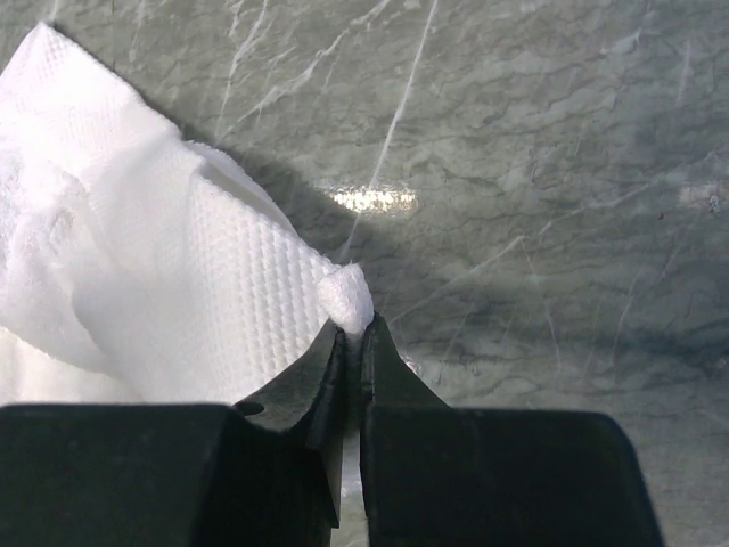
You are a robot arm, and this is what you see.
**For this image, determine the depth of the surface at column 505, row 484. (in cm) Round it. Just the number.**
3

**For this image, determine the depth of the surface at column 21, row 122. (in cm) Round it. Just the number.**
30

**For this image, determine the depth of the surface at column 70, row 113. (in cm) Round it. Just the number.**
29

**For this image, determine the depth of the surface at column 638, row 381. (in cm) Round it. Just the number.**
21

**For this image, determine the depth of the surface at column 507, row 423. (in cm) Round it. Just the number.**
3

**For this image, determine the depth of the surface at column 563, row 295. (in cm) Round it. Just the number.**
22

